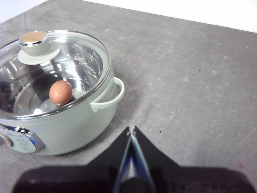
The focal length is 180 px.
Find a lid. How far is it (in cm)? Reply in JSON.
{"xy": [52, 64], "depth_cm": 42.1}
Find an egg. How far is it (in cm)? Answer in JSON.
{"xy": [60, 92], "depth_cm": 35.8}
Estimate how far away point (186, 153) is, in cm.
35.3
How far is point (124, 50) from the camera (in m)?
0.593
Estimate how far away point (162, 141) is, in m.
0.372
